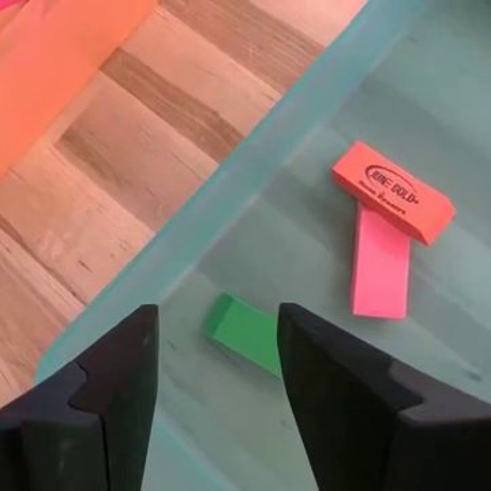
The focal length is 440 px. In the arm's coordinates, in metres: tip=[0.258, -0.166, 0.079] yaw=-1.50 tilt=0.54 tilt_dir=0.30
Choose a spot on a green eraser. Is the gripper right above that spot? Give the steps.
Green eraser: pixel (237, 326)
Going straight down, the gripper lands at: (232, 320)
Offset right in the picture ≈ 0.002 m
Offset up in the picture ≈ -0.002 m
Picture right, in the arm's axes = (cos(yaw), sin(yaw)) = (cos(-1.50), sin(-1.50)) = (0.071, -0.997)
Picture up, in the arm's axes = (-sin(yaw), cos(yaw)) = (0.997, 0.071)
Move = offset right × picture right + offset up × picture up = 0.002 × (0.071, -0.997) + (-0.002) × (0.997, 0.071) = (-0.002, -0.002) m
Goal = tip + move = (0.258, -0.166) + (-0.002, -0.002) = (0.256, -0.168) m
Distance to move = √((-0.002)² + (-0.002)²) = 0.003 m
Lined up (within 0.02 m)? 0.003 < 0.02, so yes
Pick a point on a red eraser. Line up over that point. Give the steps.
Red eraser: pixel (396, 195)
Going straight down, the gripper lands at: (232, 320)
Offset right in the picture ≈ 0.068 m
Offset up in the picture ≈ 0.050 m
Picture right, in the arm's axes = (cos(yaw), sin(yaw)) = (cos(-1.50), sin(-1.50)) = (0.071, -0.997)
Picture up, in the arm's axes = (-sin(yaw), cos(yaw)) = (0.997, 0.071)
Move = offset right × picture right + offset up × picture up = 0.068 × (0.071, -0.997) + 0.050 × (0.997, 0.071) = (0.055, -0.064) m
Goal = tip + move = (0.258, -0.166) + (0.055, -0.064) = (0.313, -0.230) m
Distance to move = √(0.055² + (-0.064)²) = 0.084 m
Already lined up (within 0.02 m)? 0.084 ≥ 0.02, so no
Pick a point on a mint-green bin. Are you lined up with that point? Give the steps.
Mint-green bin: pixel (450, 81)
Going straight down, the gripper lands at: (232, 320)
Offset right in the picture ≈ 0.100 m
Offset up in the picture ≈ 0.106 m
Picture right, in the arm's axes = (cos(yaw), sin(yaw)) = (cos(-1.50), sin(-1.50)) = (0.071, -0.997)
Picture up, in the arm's axes = (-sin(yaw), cos(yaw)) = (0.997, 0.071)
Move = offset right × picture right + offset up × picture up = 0.100 × (0.071, -0.997) + 0.106 × (0.997, 0.071) = (0.113, -0.092) m
Goal = tip + move = (0.258, -0.166) + (0.113, -0.092) = (0.371, -0.258) m
Distance to move = √(0.113² + (-0.092)²) = 0.146 m
Lined up (within 0.02 m)? 0.146 ≥ 0.02, so no
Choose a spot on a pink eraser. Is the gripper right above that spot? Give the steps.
Pink eraser: pixel (381, 272)
Going straight down, the gripper lands at: (232, 320)
Offset right in the picture ≈ 0.062 m
Offset up in the picture ≈ 0.020 m
Picture right, in the arm's axes = (cos(yaw), sin(yaw)) = (cos(-1.50), sin(-1.50)) = (0.071, -0.997)
Picture up, in the arm's axes = (-sin(yaw), cos(yaw)) = (0.997, 0.071)
Move = offset right × picture right + offset up × picture up = 0.062 × (0.071, -0.997) + 0.020 × (0.997, 0.071) = (0.024, -0.060) m
Goal = tip + move = (0.258, -0.166) + (0.024, -0.060) = (0.282, -0.226) m
Distance to move = √(0.024² + (-0.060)²) = 0.065 m
Lined up (within 0.02 m)? 0.065 ≥ 0.02, so no
